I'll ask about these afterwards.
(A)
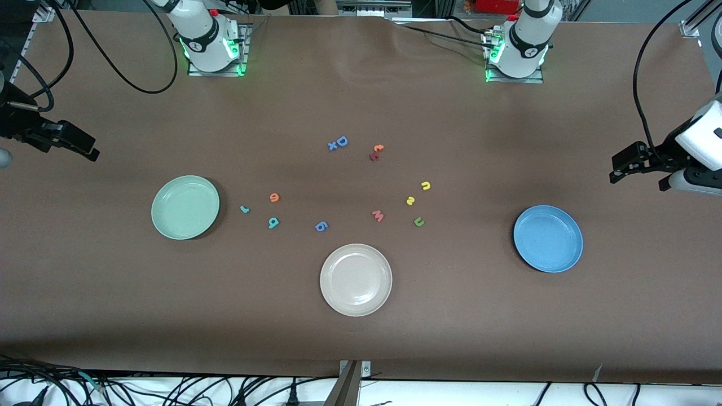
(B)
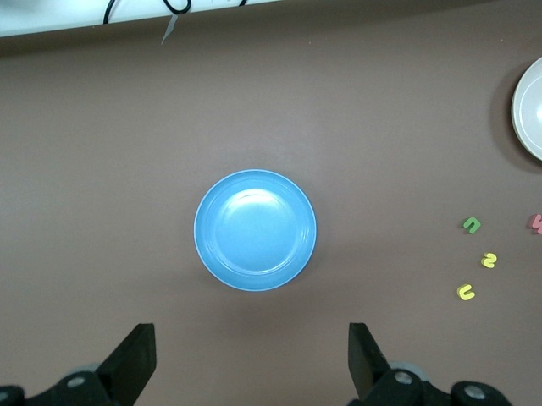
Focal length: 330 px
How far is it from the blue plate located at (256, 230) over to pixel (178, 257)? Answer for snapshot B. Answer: 0.14 metres
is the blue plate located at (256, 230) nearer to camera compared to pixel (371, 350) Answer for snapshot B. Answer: no
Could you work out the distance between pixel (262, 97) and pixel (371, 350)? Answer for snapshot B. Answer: 0.49 metres
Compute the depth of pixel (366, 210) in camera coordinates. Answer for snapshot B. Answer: 0.56 metres
